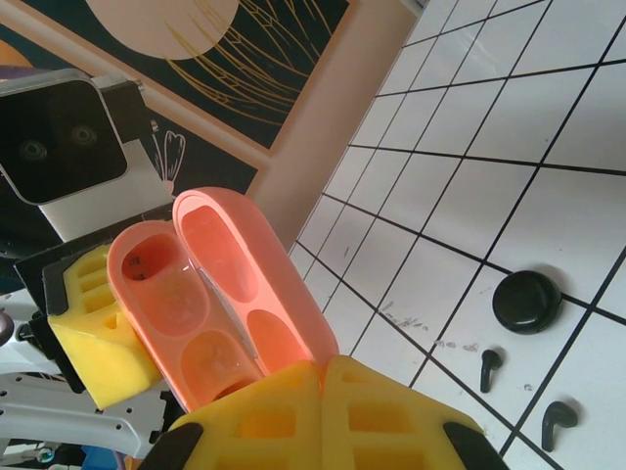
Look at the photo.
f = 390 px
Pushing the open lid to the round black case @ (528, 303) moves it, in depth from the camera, farther
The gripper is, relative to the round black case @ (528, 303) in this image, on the left.
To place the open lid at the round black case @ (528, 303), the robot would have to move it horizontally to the right in the image.
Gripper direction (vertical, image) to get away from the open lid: down.
